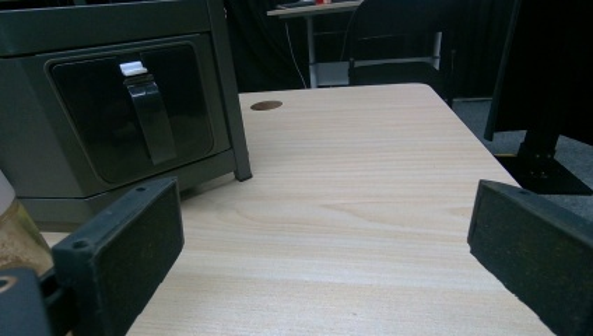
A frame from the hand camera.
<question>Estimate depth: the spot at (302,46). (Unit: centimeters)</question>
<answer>217.3 cm</answer>
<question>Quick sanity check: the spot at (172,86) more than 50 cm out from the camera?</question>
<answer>no</answer>
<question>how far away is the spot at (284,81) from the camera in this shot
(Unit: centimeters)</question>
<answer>233.3 cm</answer>
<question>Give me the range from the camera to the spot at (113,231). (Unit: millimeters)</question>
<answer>62 mm</answer>
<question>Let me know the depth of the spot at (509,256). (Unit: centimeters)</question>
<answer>7.7 cm</answer>
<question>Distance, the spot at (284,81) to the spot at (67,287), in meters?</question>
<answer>2.378 m</answer>
